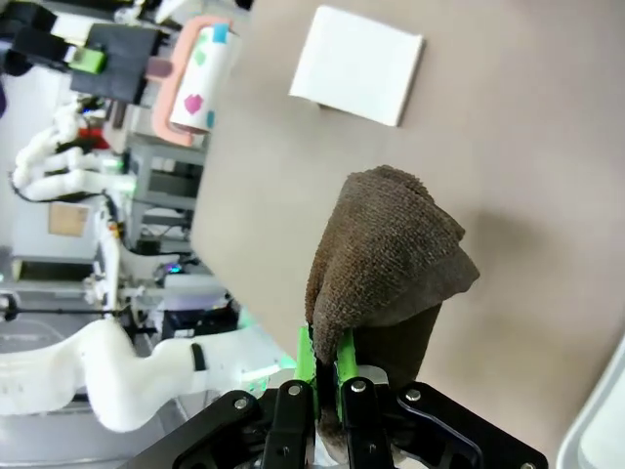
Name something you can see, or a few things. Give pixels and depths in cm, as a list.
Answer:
- cloth (386, 254): 11.8 cm

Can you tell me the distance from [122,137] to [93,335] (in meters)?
1.402

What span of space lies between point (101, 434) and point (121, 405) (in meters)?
3.018

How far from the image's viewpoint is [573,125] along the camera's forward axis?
0.224 meters

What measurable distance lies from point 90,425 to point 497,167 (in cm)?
359.9

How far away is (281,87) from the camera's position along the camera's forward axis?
20.98 inches

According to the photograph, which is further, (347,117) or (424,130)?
(347,117)

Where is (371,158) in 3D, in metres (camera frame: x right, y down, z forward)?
(0.066, -0.092, 0.390)

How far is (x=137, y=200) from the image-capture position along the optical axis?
5.830ft

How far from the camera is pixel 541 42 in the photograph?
239 millimetres

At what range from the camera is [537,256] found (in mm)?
249

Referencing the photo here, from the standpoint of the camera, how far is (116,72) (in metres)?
0.295

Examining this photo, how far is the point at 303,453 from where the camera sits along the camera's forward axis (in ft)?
0.246

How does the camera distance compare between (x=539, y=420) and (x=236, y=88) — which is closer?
(x=539, y=420)

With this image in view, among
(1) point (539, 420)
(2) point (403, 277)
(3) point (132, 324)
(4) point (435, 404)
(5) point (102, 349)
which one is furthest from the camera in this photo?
(3) point (132, 324)

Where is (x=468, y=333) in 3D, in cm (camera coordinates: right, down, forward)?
(13.9, 8.2, 29.2)

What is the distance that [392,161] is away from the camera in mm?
368

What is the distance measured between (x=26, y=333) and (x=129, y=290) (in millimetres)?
2112
